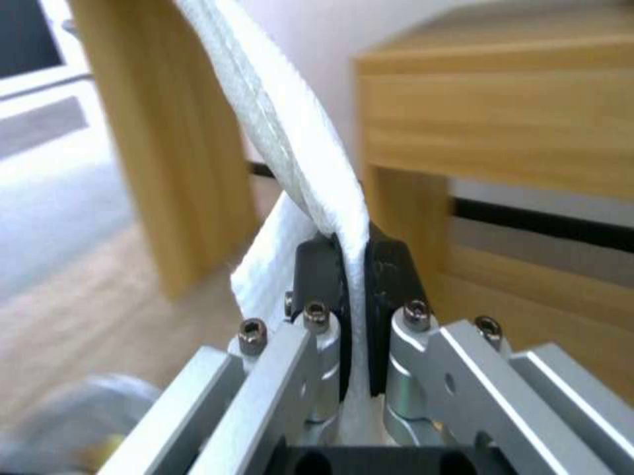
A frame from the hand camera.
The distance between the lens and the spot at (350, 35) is 39.9 inches.
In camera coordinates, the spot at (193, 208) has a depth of 36.5 inches.
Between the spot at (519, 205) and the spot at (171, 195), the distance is 38.7 inches.
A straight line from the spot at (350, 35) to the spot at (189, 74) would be 19.7 inches long.
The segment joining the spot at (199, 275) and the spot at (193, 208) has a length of 6.2 inches.
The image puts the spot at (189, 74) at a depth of 33.7 inches.
